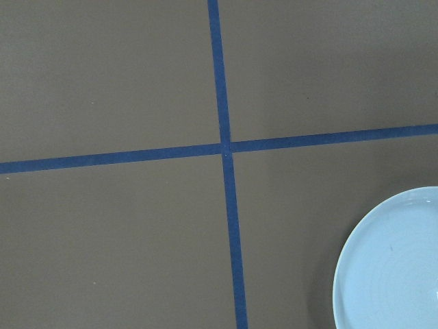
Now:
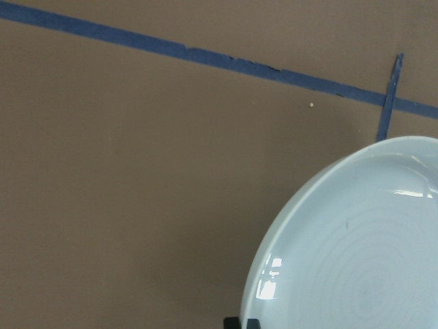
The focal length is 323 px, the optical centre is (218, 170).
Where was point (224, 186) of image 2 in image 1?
out of view
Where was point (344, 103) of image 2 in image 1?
out of view
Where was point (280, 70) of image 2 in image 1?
out of view
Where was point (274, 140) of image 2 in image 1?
out of view
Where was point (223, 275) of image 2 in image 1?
out of view
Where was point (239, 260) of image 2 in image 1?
out of view
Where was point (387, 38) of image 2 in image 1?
out of view
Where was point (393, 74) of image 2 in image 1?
out of view
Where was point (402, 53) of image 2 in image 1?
out of view
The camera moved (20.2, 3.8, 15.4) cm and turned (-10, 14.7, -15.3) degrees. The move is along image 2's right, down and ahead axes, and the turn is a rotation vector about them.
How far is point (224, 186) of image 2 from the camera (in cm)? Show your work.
Match in image 1: out of view, so can't triangulate
Depth ≈ 22.8 cm
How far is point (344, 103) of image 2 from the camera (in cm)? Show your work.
Match in image 1: out of view, so can't triangulate
Depth ≈ 24.5 cm
